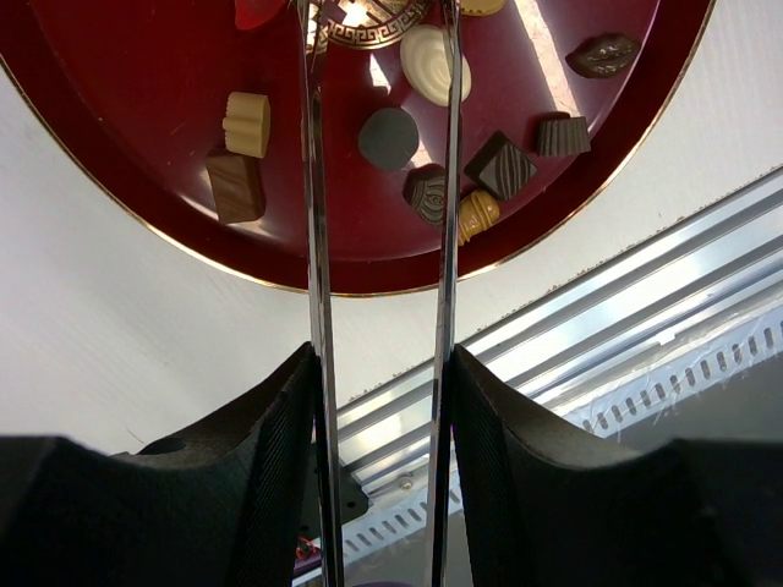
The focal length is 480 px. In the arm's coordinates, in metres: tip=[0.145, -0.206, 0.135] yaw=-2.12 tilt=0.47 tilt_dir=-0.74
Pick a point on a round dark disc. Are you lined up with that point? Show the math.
Round dark disc: pixel (389, 137)
Where the gripper would land: (362, 239)
Offset right in the image ≈ 0.012 m
Offset up in the image ≈ 0.054 m
Image right, in the arm's axes = (cos(yaw), sin(yaw)) = (cos(-2.12), sin(-2.12)) = (-0.522, -0.853)
Image up, in the arm's axes = (-sin(yaw), cos(yaw)) = (0.853, -0.522)
Move = offset right × image right + offset up × image up = 0.012 × (-0.522, -0.853) + 0.054 × (0.853, -0.522) = (0.040, -0.038) m
Target = tip + move = (0.145, -0.206) + (0.040, -0.038) = (0.185, -0.244) m
Length of the move = √(0.040² + (-0.038)²) = 0.055 m
Lined up (within 0.02 m)? 0.055 ≥ 0.02, so no
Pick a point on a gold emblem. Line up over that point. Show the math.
Gold emblem: pixel (366, 25)
Where the gripper would land: (362, 239)
Offset right in the image ≈ 0.003 m
Offset up in the image ≈ 0.102 m
Image right, in the arm's axes = (cos(yaw), sin(yaw)) = (cos(-2.12), sin(-2.12)) = (-0.522, -0.853)
Image up, in the arm's axes = (-sin(yaw), cos(yaw)) = (0.853, -0.522)
Move = offset right × image right + offset up × image up = 0.003 × (-0.522, -0.853) + 0.102 × (0.853, -0.522) = (0.085, -0.056) m
Target = tip + move = (0.145, -0.206) + (0.085, -0.056) = (0.230, -0.262) m
Length of the move = √(0.085² + (-0.056)²) = 0.102 m
Already lined up (within 0.02 m)? 0.102 ≥ 0.02, so no
